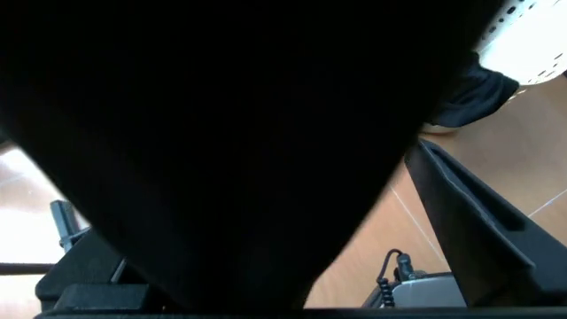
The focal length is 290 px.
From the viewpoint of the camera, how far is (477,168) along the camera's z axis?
90.7 cm

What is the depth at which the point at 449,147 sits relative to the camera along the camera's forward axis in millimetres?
935

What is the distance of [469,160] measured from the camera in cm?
91.9

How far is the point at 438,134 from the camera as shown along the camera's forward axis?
963 millimetres

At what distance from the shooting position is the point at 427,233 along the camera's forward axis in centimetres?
82.8

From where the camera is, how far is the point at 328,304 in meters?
0.747

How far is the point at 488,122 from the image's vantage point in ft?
3.221
